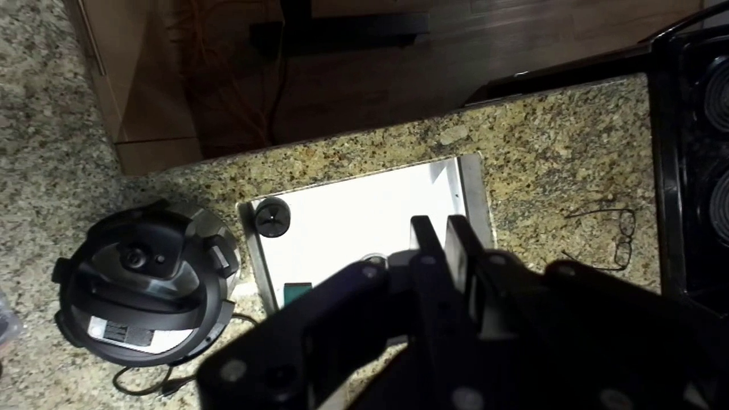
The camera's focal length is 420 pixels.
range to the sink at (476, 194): 37.6 inches
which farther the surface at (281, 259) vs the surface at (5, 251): the surface at (281, 259)
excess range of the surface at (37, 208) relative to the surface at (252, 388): 27.5 inches
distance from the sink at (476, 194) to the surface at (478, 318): 33.4 inches
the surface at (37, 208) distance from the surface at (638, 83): 48.6 inches
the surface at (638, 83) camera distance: 35.4 inches
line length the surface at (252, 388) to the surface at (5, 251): 37.9 inches
